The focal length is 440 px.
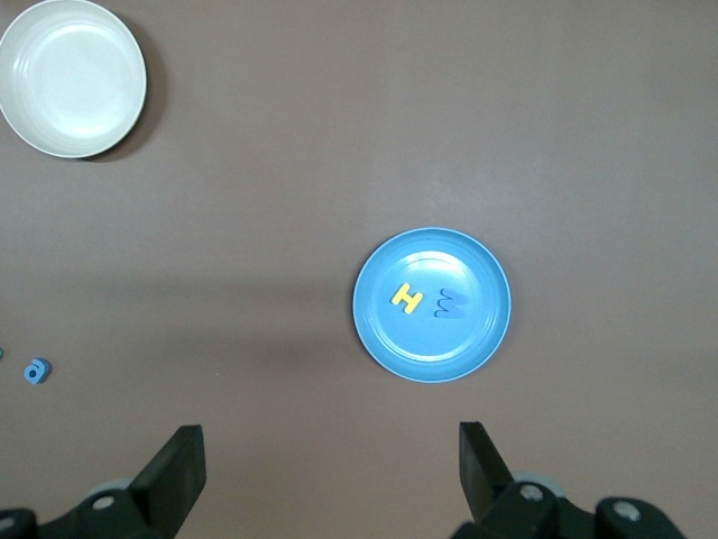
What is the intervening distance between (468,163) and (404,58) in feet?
0.51

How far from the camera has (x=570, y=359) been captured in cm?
56.5

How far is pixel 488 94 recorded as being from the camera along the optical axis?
550 mm

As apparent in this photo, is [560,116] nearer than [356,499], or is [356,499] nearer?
[560,116]

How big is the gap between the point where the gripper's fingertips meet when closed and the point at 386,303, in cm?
40.4

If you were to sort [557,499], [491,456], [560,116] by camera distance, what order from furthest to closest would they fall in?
[560,116], [491,456], [557,499]

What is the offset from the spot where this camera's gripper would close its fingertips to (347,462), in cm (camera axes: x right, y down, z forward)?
(-0.9, 20.0, 42.6)

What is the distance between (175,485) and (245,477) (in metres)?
0.53

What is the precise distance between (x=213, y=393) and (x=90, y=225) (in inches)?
11.19

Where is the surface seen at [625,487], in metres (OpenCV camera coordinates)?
(0.352, 0.288, 0.572)

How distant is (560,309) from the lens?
0.56m

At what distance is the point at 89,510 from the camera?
0.10m

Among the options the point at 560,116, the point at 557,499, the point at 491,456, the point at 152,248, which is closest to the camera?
the point at 557,499

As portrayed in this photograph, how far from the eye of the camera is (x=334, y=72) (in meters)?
0.56

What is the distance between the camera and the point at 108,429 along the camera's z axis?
0.60 metres

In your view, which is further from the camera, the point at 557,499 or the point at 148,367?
the point at 148,367

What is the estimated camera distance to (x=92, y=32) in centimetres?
56.1

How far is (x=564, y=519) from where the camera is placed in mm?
99

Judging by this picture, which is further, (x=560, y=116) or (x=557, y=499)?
(x=560, y=116)

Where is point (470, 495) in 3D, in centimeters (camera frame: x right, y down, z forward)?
(3.4, 7.0, 13.4)

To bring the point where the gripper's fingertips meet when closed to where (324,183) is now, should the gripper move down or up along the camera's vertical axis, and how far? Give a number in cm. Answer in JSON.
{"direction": "up", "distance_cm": 17.4}

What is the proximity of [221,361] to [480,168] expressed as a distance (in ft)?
1.40

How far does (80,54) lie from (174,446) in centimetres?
63.5

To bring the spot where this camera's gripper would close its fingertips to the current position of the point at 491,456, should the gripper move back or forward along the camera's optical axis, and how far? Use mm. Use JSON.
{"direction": "back", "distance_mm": 41}

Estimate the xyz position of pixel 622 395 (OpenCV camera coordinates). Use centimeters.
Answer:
(34.2, 16.3, 56.5)

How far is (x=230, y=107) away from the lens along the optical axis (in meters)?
0.57

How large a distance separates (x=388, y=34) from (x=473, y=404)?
1.621 feet
